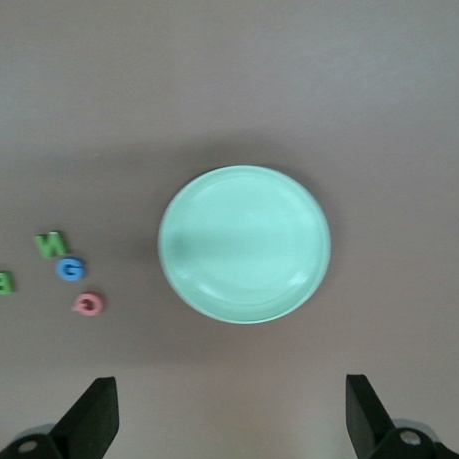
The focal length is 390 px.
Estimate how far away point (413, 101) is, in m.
0.421
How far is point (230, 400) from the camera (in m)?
0.558
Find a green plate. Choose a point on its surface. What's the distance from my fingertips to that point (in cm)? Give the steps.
Where the fingertips would meet: pixel (231, 382), depth: about 16.4 cm
Green plate: pixel (245, 242), depth: about 47.6 cm
Ahead = object depth - fingertip depth = 47.6 - 16.4 = 31.2 cm
Right of the fingertips: about -0.4 cm
Down from the fingertips: about -5.9 cm
Total distance = sqrt(ahead^2 + right^2 + down^2) = sqrt(31.2^2 + (-0.4)^2 + (-5.9)^2) = 31.8 cm
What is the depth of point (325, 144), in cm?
43.9
